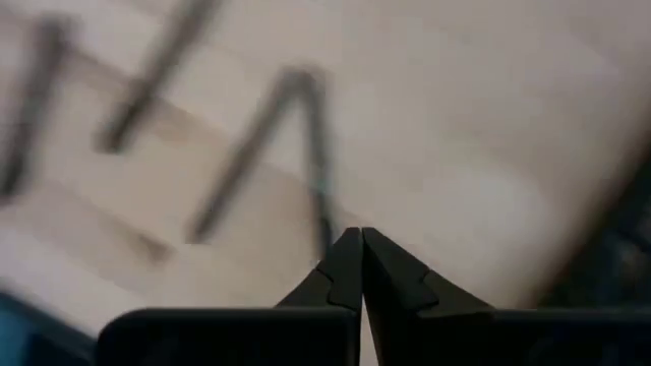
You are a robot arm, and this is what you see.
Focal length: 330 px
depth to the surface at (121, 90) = 9.2 inches
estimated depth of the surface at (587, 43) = 8.9 inches
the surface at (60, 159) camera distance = 9.4 inches
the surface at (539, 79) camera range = 9.1 inches
